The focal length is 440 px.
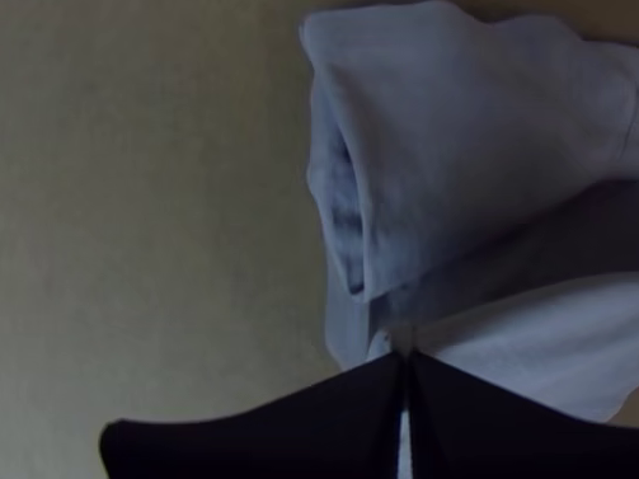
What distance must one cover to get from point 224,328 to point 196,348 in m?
0.019

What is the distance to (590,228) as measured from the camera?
21.4 centimetres

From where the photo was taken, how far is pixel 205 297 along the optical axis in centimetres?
22.1

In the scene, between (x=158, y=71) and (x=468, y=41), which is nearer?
(x=468, y=41)

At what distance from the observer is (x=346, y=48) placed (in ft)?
0.602

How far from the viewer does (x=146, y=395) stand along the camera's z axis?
0.714 feet

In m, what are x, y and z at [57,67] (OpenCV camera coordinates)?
(-0.170, -0.105, 0.225)

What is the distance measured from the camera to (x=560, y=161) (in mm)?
205

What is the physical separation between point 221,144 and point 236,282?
7.2 cm

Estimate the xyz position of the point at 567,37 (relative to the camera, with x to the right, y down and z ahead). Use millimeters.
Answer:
(137, -120, 205)

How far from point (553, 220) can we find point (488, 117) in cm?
6.9

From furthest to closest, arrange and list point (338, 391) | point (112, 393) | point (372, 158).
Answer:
1. point (112, 393)
2. point (372, 158)
3. point (338, 391)

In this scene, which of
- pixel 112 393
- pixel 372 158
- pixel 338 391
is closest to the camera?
pixel 338 391

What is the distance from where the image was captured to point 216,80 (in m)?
0.226

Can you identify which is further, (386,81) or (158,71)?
(158,71)

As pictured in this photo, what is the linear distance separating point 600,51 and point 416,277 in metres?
0.186

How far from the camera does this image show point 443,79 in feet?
0.628

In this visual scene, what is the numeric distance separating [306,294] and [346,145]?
0.258 ft

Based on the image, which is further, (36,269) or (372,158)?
(36,269)

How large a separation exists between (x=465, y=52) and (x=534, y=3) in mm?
103

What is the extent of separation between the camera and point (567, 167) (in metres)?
0.206

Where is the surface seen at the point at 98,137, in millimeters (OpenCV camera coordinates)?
(-128, -57, 223)

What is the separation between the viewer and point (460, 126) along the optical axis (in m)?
0.195
